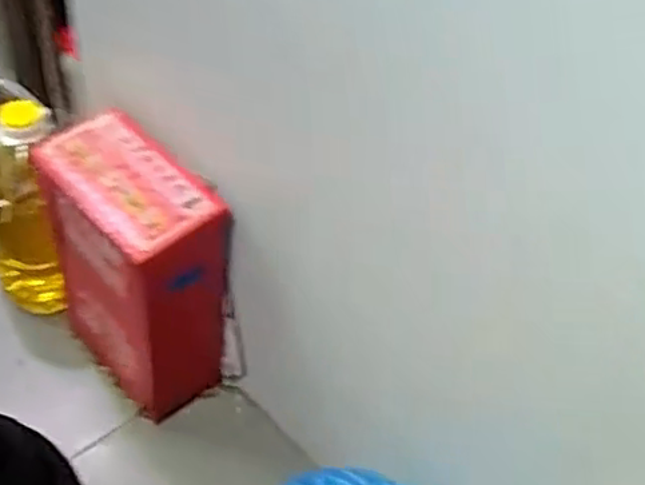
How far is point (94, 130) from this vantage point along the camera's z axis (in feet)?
4.96

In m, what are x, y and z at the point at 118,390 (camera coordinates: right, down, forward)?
(-0.455, 0.330, 1.761)

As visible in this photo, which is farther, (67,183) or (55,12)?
(55,12)

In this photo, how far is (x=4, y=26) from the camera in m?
1.98

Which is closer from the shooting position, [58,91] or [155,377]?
[155,377]

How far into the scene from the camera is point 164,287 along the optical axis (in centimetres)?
156.9

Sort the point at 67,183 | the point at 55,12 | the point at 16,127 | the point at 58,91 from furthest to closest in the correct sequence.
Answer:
1. the point at 58,91
2. the point at 55,12
3. the point at 16,127
4. the point at 67,183

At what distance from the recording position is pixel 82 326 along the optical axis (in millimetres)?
1721

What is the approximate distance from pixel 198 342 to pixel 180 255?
238 mm

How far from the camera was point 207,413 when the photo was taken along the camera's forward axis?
1728mm

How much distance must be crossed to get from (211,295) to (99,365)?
0.36m

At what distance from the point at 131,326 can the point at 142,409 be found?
23.6 centimetres

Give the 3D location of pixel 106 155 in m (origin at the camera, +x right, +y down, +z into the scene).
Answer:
(-0.404, -0.162, 1.485)

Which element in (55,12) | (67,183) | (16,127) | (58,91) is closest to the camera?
(67,183)

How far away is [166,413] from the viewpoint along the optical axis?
5.662ft

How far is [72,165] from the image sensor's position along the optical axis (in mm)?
1452

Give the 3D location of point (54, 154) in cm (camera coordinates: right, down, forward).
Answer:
(-49.5, -16.2, 147.0)

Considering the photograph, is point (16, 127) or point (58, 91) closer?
point (16, 127)

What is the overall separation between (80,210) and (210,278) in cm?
30.5

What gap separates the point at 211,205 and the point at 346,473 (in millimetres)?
499

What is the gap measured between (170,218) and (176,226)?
1.8 centimetres

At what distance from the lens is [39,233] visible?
5.630ft

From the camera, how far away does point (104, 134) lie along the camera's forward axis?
151.7 cm
